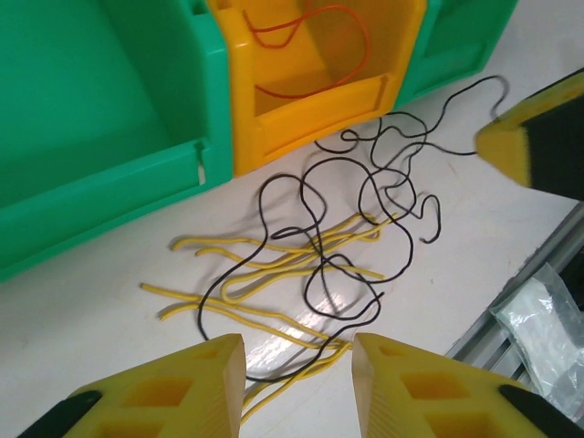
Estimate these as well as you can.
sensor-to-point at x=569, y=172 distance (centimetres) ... 17.3
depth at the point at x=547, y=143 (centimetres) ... 17.1
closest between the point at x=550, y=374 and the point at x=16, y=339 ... point at x=16, y=339
